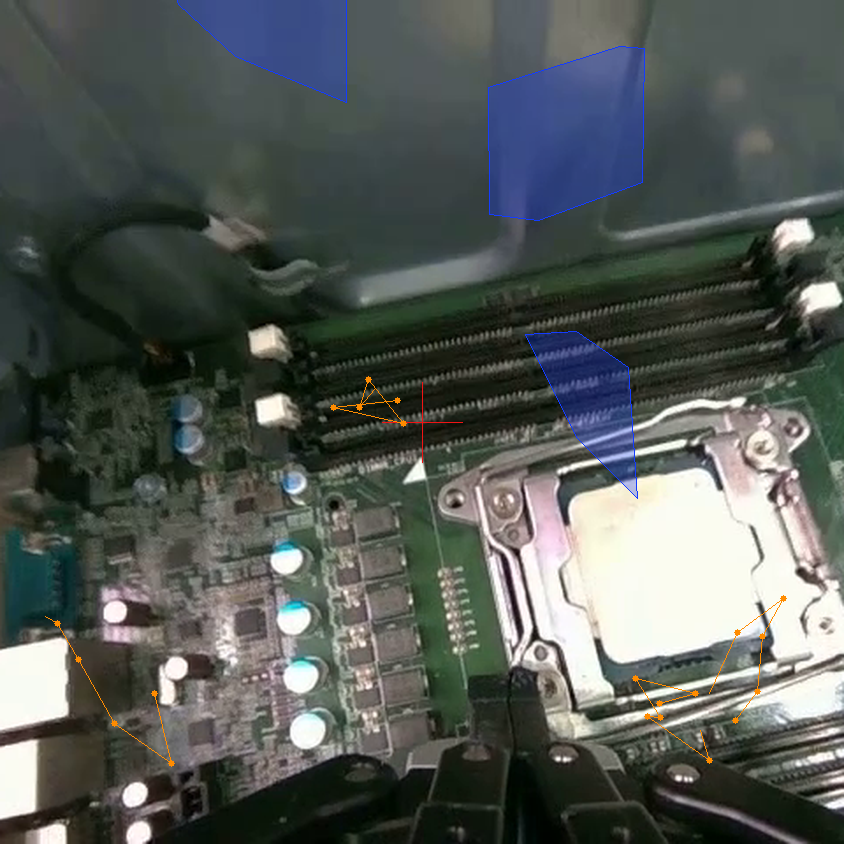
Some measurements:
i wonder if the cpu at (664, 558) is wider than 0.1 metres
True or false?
False
